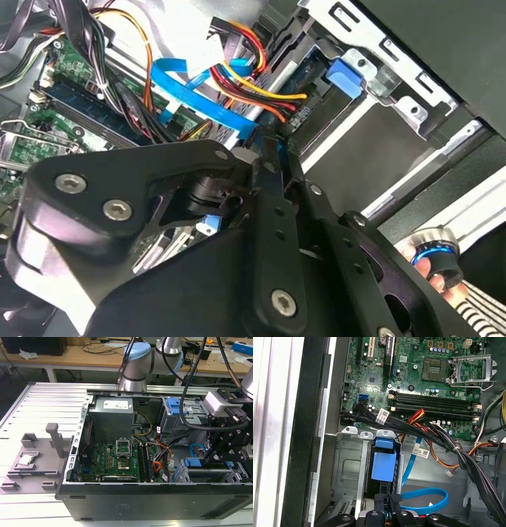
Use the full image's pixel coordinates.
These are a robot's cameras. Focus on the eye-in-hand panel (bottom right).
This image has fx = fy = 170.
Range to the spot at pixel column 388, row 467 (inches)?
I'd estimate 6.6 inches.
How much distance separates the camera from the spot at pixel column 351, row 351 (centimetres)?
Its depth is about 32.1 centimetres.
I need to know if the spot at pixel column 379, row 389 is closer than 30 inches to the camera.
Yes.
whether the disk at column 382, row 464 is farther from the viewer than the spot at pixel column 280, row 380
No.
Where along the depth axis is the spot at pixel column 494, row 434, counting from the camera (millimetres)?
Approximately 324 millimetres.
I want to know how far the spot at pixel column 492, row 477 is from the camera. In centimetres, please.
Approximately 24.0 centimetres.
